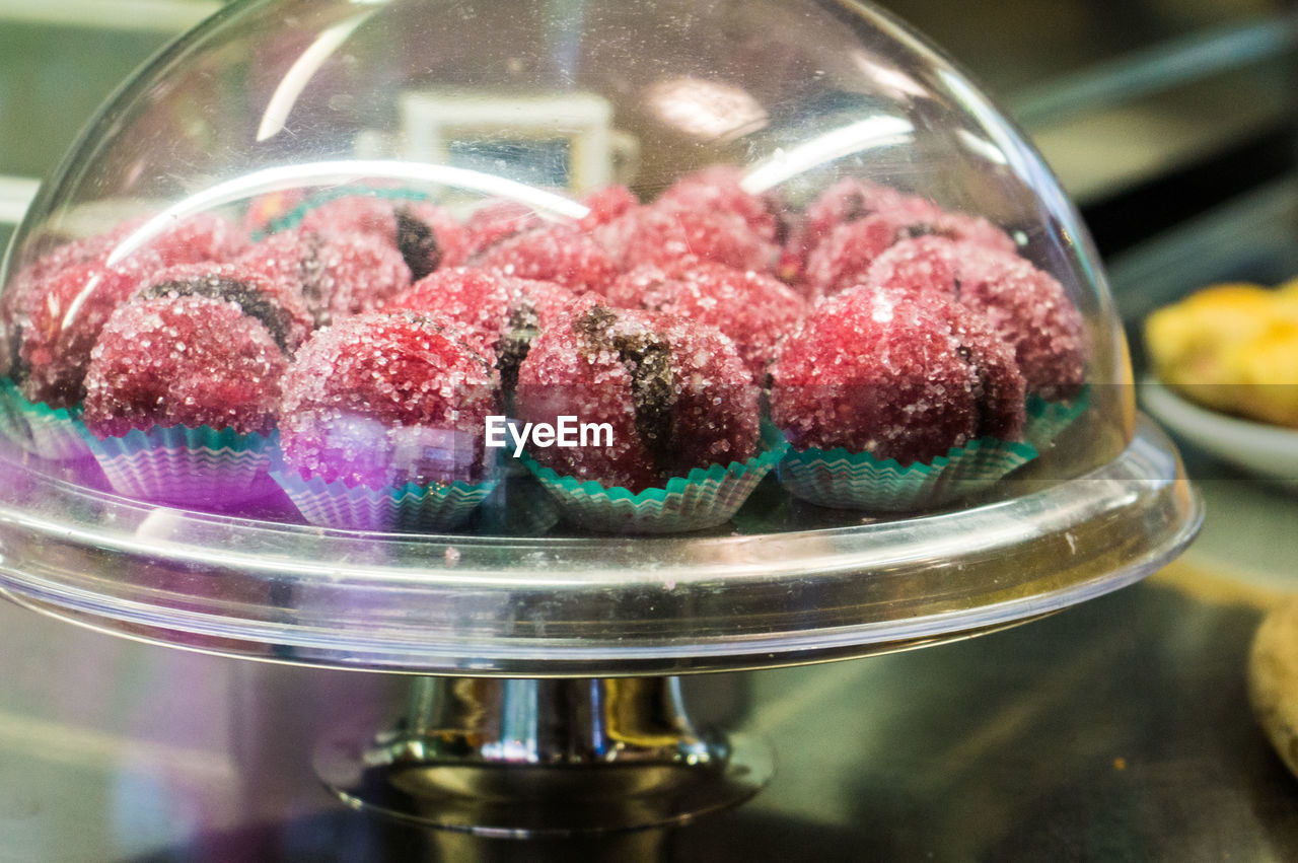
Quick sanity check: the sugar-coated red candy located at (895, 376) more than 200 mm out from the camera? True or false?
true
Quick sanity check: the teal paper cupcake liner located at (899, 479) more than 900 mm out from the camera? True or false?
false
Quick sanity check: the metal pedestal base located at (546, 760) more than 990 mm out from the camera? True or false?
false
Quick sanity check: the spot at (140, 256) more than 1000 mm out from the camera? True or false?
false
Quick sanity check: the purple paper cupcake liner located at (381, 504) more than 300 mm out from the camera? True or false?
true
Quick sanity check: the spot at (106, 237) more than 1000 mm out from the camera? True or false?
false
